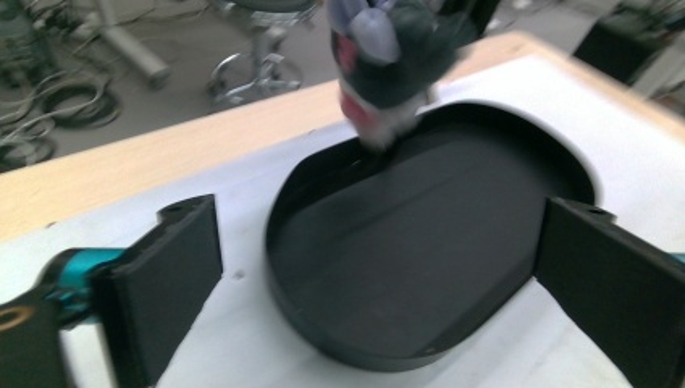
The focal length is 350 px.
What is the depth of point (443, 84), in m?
0.42
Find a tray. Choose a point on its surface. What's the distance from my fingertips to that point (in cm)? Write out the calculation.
Where the fingertips would meet: pixel (372, 217), depth ≈ 11.4 cm
Tray: pixel (388, 274), depth ≈ 23.1 cm
Ahead = object depth - fingertip depth = 23.1 - 11.4 = 11.7 cm
Right of the fingertips ≈ 2.1 cm
Down from the fingertips ≈ 4.5 cm
Straight-line distance = √(ahead² + right² + down²) = √(11.7² + 2.1² + 4.5²) = 12.7 cm
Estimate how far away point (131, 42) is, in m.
1.31
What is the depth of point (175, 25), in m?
1.57
